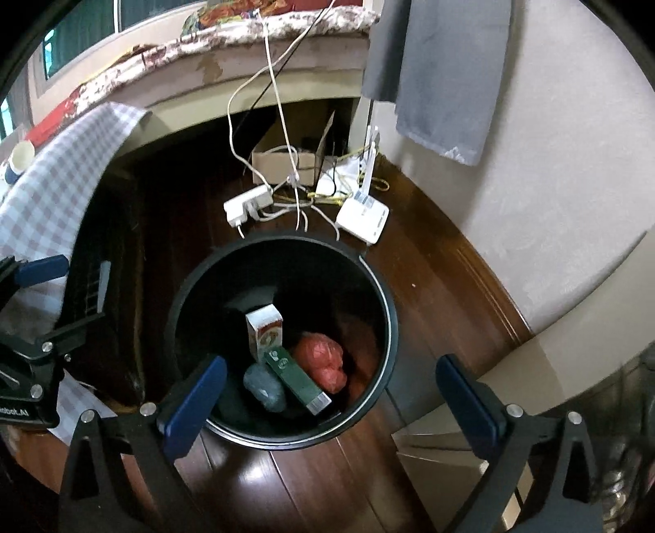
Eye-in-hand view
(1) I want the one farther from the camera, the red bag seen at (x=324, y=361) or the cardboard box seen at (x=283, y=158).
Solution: The cardboard box
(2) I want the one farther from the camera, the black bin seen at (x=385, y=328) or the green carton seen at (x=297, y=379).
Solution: The green carton
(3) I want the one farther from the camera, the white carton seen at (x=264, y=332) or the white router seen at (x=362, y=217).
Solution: The white router
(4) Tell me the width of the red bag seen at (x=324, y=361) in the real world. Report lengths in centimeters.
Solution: 7.5 cm
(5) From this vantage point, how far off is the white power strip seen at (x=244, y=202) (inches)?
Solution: 23.9 in
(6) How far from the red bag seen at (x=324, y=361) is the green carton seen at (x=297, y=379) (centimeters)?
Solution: 5.4 cm
